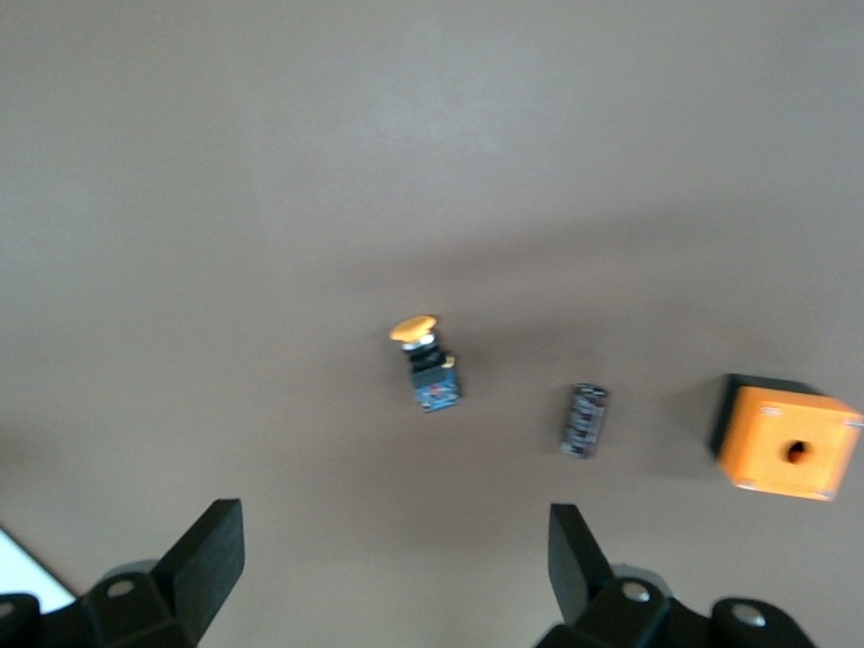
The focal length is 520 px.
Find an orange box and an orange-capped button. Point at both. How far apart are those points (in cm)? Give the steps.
Orange box: pixel (787, 440), depth ≈ 40.4 cm
Orange-capped button: pixel (427, 362), depth ≈ 44.9 cm
Gap across the image ≈ 28.8 cm
Depth gap = 44.9 - 40.4 = 4.5 cm
Total distance = √(gap across the image² + depth gap²) = √(28.8² + 4.5²) = 29.1 cm
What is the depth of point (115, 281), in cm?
48.1
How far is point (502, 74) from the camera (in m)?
0.404
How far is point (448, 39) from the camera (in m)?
0.400
